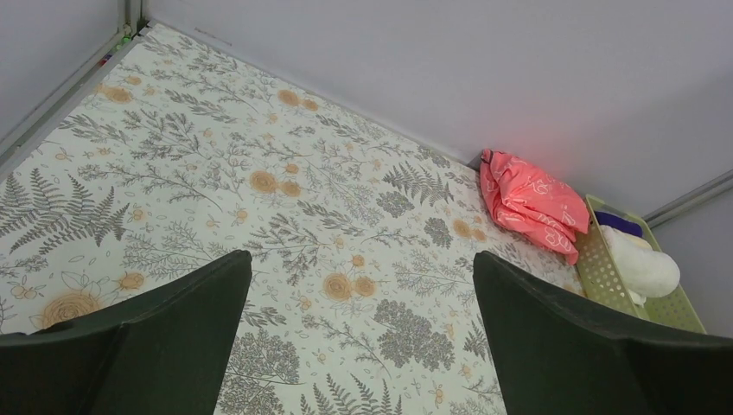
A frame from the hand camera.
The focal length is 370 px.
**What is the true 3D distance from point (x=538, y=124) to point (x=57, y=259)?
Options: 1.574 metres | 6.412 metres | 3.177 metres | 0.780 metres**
0.780 metres

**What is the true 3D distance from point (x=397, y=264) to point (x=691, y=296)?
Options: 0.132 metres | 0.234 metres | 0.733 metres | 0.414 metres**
0.733 metres

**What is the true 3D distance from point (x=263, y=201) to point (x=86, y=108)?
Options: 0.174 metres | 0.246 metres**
0.246 metres

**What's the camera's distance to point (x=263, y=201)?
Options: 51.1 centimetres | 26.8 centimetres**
51.1 centimetres

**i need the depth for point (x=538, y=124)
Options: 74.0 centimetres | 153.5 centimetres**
74.0 centimetres

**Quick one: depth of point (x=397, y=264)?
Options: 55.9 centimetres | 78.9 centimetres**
55.9 centimetres

